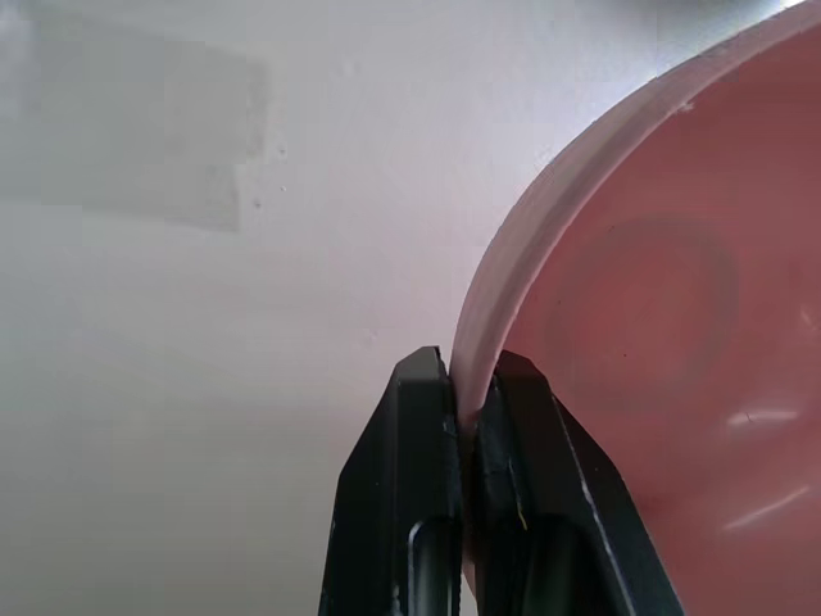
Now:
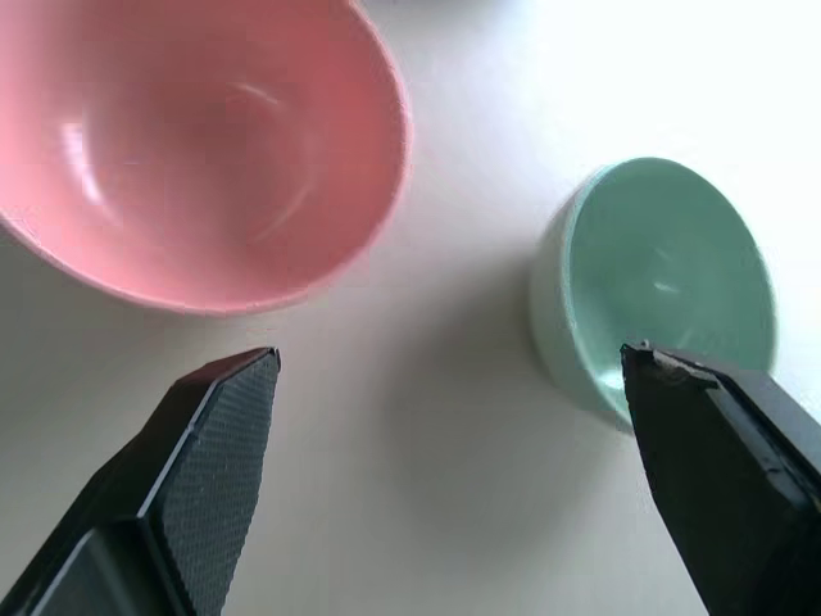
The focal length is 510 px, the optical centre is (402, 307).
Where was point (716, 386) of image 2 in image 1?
on the gripper
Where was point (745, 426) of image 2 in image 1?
on the gripper
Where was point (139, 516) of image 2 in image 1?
on the gripper
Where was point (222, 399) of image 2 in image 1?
on the gripper
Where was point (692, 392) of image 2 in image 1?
on the gripper
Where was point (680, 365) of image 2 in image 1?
on the gripper
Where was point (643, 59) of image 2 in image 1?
out of view
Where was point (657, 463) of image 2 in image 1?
on the gripper
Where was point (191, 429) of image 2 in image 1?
on the gripper
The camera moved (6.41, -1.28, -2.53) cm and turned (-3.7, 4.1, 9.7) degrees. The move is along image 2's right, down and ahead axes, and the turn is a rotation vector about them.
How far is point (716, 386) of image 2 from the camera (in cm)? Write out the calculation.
Same point in image 1: it moves with the camera, so can't triangulate
Depth: about 7.3 cm
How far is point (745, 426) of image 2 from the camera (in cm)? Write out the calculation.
Same point in image 1: it moves with the camera, so can't triangulate
Depth: about 6.6 cm
